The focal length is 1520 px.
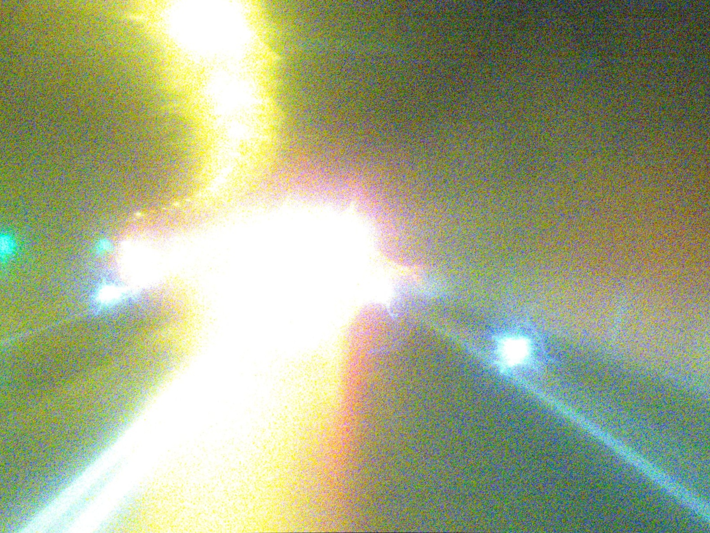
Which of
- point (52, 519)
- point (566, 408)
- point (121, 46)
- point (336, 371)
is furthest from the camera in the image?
point (336, 371)

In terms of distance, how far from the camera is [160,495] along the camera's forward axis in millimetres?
9104

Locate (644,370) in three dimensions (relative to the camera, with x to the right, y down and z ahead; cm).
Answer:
(317, 112, 1657)

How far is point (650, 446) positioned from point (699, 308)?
183 inches

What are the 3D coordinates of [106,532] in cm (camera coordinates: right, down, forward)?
(-136, 145, 833)

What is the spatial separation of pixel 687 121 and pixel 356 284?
14962 mm

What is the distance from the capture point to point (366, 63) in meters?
28.5

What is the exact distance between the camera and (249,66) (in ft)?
98.0

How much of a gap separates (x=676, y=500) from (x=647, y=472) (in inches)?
35.7

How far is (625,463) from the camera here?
1063cm

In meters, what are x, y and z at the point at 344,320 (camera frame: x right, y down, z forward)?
(-0.21, 1.06, 30.32)

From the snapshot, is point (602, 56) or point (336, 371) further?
point (336, 371)

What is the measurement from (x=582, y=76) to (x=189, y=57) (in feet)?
34.7

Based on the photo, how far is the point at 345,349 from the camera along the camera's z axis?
30417 millimetres

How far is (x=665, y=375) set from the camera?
15924 mm

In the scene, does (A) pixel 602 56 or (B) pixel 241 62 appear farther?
(B) pixel 241 62

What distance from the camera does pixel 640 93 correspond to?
17.7 metres

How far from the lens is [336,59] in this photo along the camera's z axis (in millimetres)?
28546

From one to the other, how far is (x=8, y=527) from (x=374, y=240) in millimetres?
22819

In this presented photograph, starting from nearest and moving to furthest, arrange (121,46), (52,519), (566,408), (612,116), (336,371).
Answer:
1. (52,519)
2. (566,408)
3. (612,116)
4. (121,46)
5. (336,371)

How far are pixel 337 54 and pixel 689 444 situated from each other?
62.1ft

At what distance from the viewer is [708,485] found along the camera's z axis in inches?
371

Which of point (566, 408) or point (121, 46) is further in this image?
point (121, 46)
